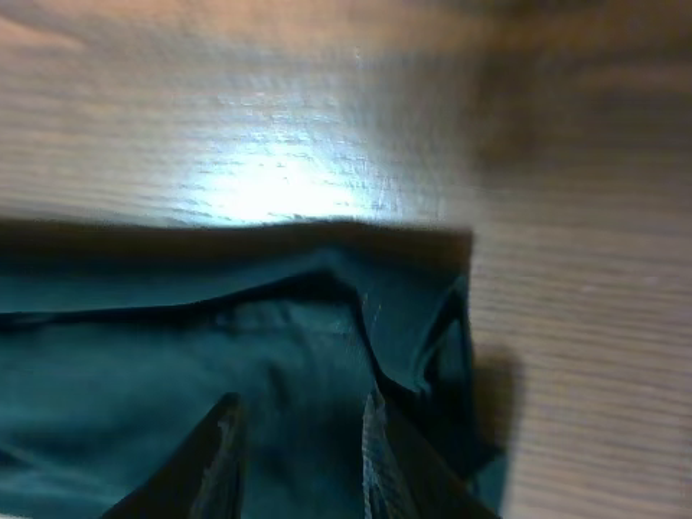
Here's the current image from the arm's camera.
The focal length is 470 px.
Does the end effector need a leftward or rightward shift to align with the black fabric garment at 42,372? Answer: left
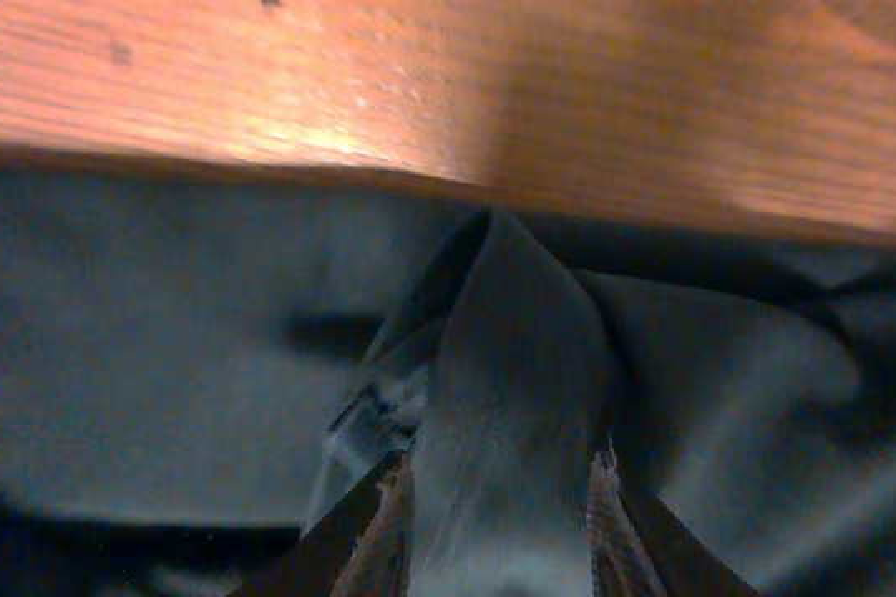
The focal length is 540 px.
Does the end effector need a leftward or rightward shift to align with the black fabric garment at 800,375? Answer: right
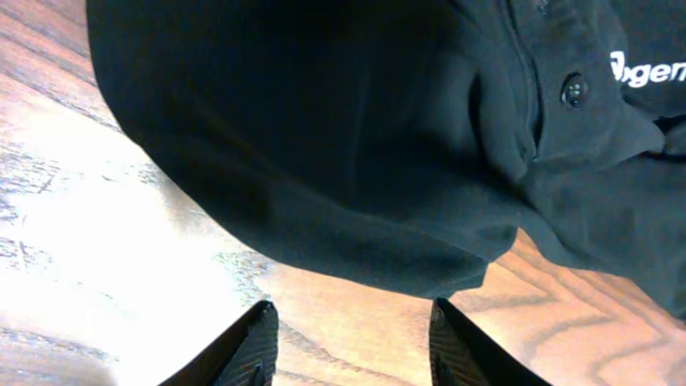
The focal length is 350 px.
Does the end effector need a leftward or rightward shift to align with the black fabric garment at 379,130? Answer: right
